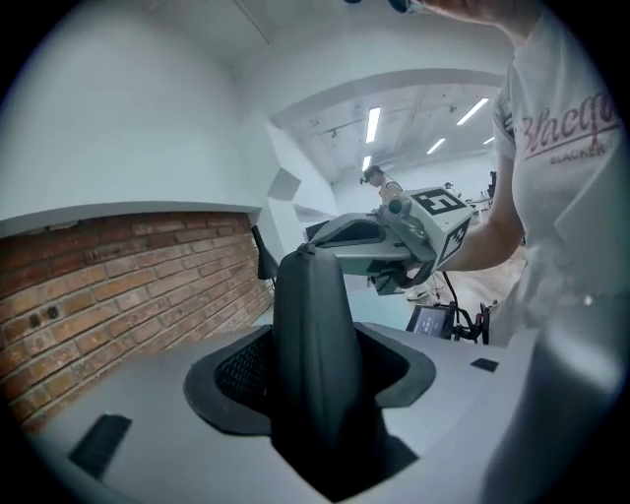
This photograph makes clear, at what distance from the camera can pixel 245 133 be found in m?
1.003
